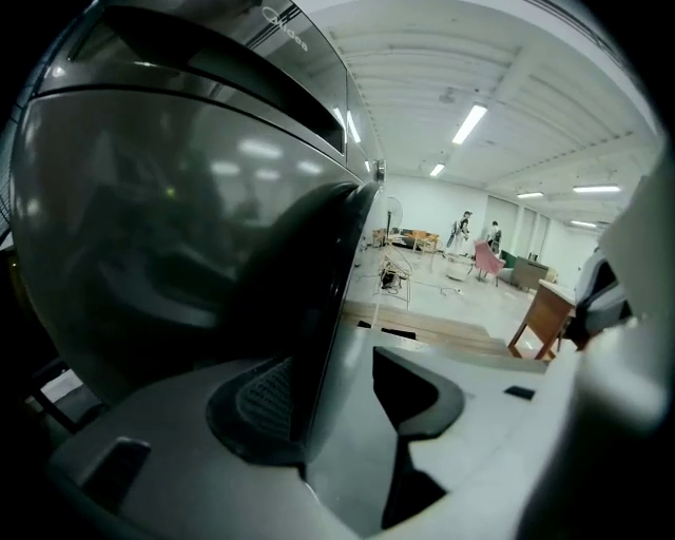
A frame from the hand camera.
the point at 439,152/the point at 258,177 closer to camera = point at 258,177
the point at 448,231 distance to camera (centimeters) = 507
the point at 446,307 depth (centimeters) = 186
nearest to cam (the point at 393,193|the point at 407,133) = point at 407,133
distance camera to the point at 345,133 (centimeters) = 14
